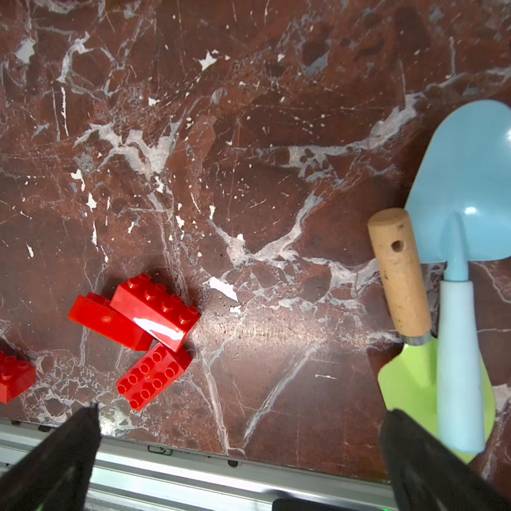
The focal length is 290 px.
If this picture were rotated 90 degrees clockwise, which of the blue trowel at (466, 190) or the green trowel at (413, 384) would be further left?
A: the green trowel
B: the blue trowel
A

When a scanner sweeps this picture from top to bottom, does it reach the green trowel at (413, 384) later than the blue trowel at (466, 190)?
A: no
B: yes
B

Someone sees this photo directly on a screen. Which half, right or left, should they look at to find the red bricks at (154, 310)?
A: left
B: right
A

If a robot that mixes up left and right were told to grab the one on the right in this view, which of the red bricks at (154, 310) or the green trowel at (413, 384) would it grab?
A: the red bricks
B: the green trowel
A

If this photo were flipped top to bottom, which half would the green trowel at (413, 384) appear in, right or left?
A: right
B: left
A

